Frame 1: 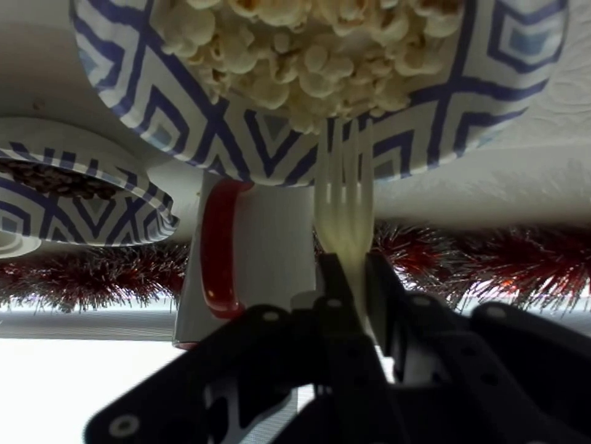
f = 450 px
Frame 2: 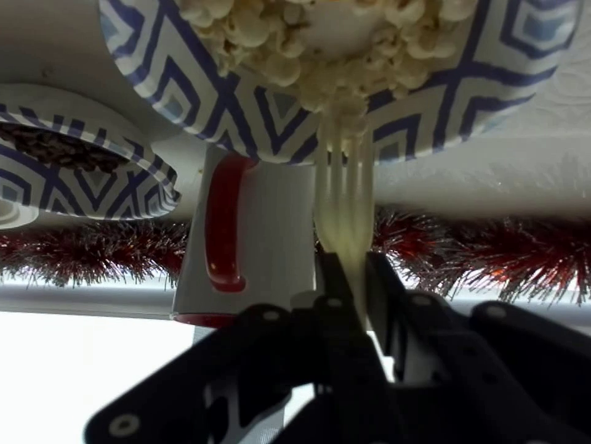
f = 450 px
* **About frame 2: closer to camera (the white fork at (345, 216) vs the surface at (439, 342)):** the surface at (439, 342)
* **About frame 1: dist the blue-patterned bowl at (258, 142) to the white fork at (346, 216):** 5.9 centimeters
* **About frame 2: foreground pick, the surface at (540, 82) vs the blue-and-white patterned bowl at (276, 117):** the surface at (540, 82)
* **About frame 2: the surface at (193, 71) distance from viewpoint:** 18.0 centimeters
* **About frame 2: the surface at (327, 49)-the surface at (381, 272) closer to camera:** the surface at (381, 272)
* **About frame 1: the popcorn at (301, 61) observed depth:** 17.4 centimeters
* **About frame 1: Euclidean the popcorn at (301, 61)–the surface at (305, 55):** 0.3 centimeters
